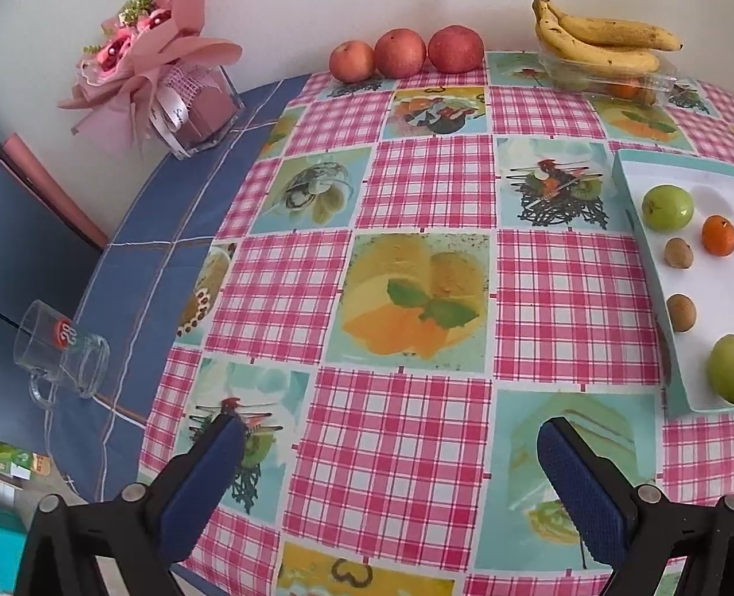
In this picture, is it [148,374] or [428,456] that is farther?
[148,374]

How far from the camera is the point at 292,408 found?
9.47 inches

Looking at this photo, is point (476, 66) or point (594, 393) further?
point (476, 66)

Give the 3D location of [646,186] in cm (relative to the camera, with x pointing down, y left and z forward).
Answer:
(-10.7, -25.2, 23.5)

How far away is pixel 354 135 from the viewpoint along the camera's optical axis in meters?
0.374

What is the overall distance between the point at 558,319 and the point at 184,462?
8.95 inches

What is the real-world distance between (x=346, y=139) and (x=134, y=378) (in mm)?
351

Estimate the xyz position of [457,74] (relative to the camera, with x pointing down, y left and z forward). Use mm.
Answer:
(-310, -119, 405)

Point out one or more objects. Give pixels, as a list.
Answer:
- glass mug (61, 349)

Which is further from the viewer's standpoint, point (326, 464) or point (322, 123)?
point (322, 123)

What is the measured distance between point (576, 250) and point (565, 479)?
8.21 inches

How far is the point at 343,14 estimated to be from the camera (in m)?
0.428

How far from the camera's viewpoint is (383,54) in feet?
1.319

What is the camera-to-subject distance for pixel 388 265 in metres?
0.277

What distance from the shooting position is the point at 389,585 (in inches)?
6.26

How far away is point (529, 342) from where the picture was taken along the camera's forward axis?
0.702 ft

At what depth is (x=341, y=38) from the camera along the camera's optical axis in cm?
46.7

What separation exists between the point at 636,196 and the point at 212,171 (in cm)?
51.2
